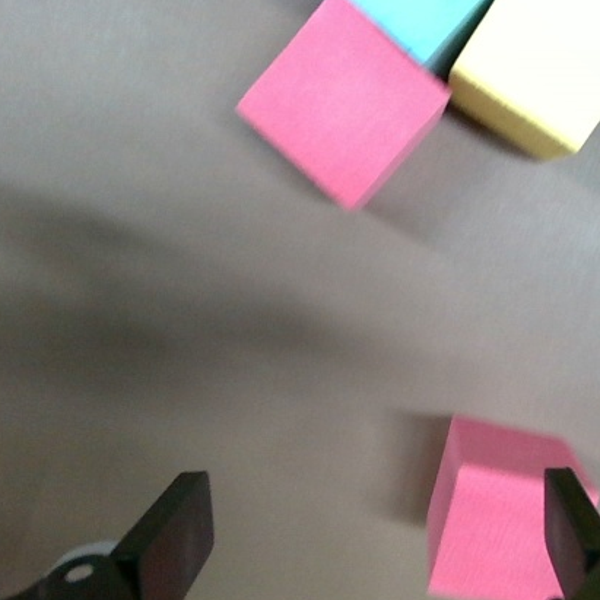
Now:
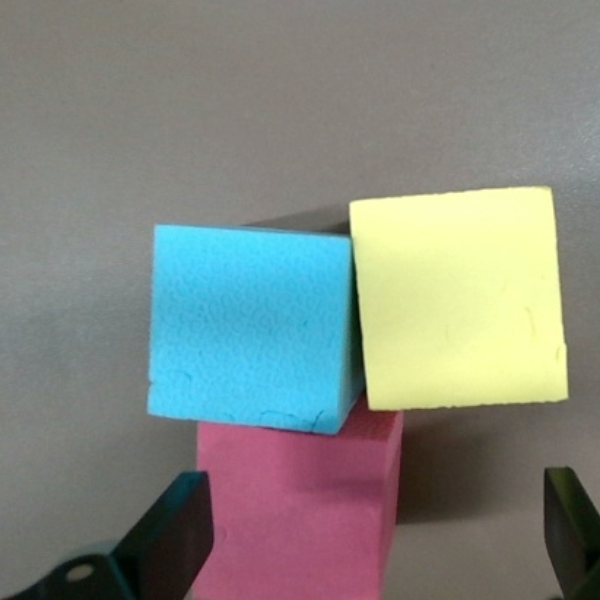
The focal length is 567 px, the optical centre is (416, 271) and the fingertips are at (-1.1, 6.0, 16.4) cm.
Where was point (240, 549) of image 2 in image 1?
[294, 85]
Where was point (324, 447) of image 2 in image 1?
[406, 67]
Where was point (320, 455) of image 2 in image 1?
[399, 70]
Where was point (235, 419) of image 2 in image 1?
[360, 7]
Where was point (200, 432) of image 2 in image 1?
out of view
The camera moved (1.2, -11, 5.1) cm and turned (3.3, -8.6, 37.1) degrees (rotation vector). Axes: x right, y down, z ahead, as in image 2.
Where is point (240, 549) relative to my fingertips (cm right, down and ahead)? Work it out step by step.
In image 1: (294, 85)
Lens distortion: small
Without the rotation = (294, 85) rotated by (-3.3, 8.6, -37.1) degrees = (303, 204)
Disparity in y = 204 - 549 = -345 px
Pixels from centre = 204 - 271 = -67 px
Depth = (focal length * move down - pixels from centre * move ahead) / disparity = (567 * (-11) - (-67) * 5.1) / (-345) = (-6237 - (-341.7)) / (-345) = -5895.3 / (-345) = 17.1 cm
Right of the camera = (x - centre x) * depth / focal length = (240 - 416) * 17.1 / 567 = -5.3 cm
Down from the camera = (y - centre y) * depth / focal length = (549 - 271) * 17.1 / 567 = 8.4 cm
From the fingertips = (right, down, depth) - fingertips = (-5.3, 8.4, 17.1) - (-1.1, 6.0, 16.4) = (-4.2, 2.4, 0.7) cm
Is that point where the fingertips would close? no
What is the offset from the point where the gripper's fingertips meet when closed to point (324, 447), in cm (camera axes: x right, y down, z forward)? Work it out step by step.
In image 1: (406, 67)
Lens distortion: small
Without the rotation = (406, 67) rotated by (-3.3, 8.6, -37.1) degrees = (377, 122)
Disparity in y = 122 - 447 = -325 px
Pixels from centre = 122 - 271 = -149 px
Depth = (focal length * move down - pixels from centre * move ahead) / disparity = (567 * (-11) - (-149) * 5.1) / (-325) = (-6237 - (-759.9)) / (-325) = -5477.1 / (-325) = 16.9 cm
Right of the camera = (x - centre x) * depth / focal length = (324 - 416) * 16.9 / 567 = -2.7 cm
Down from the camera = (y - centre y) * depth / focal length = (447 - 271) * 16.9 / 567 = 5.2 cm
From the fingertips = (right, down, depth) - fingertips = (-2.7, 5.2, 16.9) - (-1.1, 6.0, 16.4) = (-1.6, -0.8, 0.5) cm
Is that point where the fingertips would close? maybe
